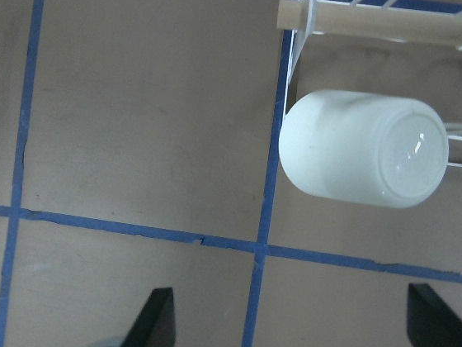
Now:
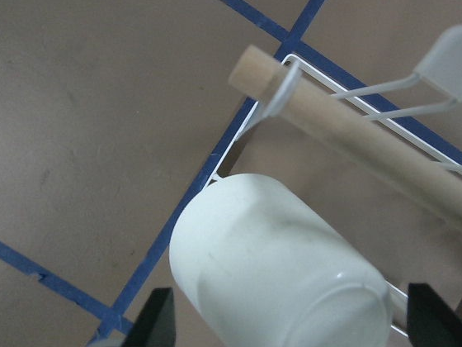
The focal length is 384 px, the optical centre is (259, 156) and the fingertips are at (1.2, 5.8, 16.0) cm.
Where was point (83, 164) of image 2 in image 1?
[192, 152]
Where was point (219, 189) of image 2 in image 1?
[296, 109]
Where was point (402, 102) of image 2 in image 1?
out of view
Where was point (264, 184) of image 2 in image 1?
[324, 92]
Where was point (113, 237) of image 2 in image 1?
[236, 193]
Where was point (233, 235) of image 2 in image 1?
[319, 127]
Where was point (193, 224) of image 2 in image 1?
[290, 135]
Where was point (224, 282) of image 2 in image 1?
[327, 154]
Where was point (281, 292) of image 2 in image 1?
[364, 137]
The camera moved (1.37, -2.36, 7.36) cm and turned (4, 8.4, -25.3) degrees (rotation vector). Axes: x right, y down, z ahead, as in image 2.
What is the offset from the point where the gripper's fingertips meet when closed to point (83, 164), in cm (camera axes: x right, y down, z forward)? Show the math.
In image 1: (192, 152)
Lens distortion: small
Corrected for the turn = (192, 152) rotated by (-4, -8.4, 25.3) degrees = (137, 137)
Disparity in x = 137 − 83 = 54 px
Pixels from centre = 137 − 259 = -122 px
Depth = (focal length × move right − pixels from centre × move ahead) ÷ disparity = (384 × 1.37 − (-122) × 7.36) ÷ 54 = (526.08 − (-897.92)) ÷ 54 = 1424 ÷ 54 = 26.4 cm
Right of the camera = (x − centre x) × depth ÷ focal length = (83 − 259) × 26.4 ÷ 384 = -12.1 cm
Down from the camera = (y − centre y) × depth ÷ focal length = (164 − 156) × 26.4 ÷ 384 = 0.5 cm
From the fingertips = (right, down, depth) − fingertips = (-12.1, 0.5, 26.4) − (1.2, 5.8, 16.0) = (-13.3, -5.3, 10.4) cm
Between the fingers? no
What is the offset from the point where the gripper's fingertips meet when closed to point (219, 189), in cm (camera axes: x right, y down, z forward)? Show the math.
In image 1: (296, 109)
Lens distortion: small
Corrected for the turn = (296, 109) rotated by (-4, -8.4, 25.3) degrees = (252, 143)
Disparity in y = 143 − 189 = -46 px
Pixels from centre = 143 − 156 = -13 px
Depth = (focal length × move down − pixels from centre × move ahead) ÷ disparity = (384 × (-2.36) − (-13) × 7.36) ÷ (-46) = (-906.24 − (-95.68)) ÷ (-46) = -810.56 ÷ (-46) = 17.6 cm
Right of the camera = (x − centre x) × depth ÷ focal length = (219 − 259) × 17.6 ÷ 384 = -1.8 cm
Down from the camera = (y − centre y) × depth ÷ focal length = (189 − 156) × 17.6 ÷ 384 = 1.5 cm
From the fingertips = (right, down, depth) − fingertips = (-1.8, 1.5, 17.6) − (1.2, 5.8, 16.0) = (-3.0, -4.3, 1.6) cm
Between the fingers? no
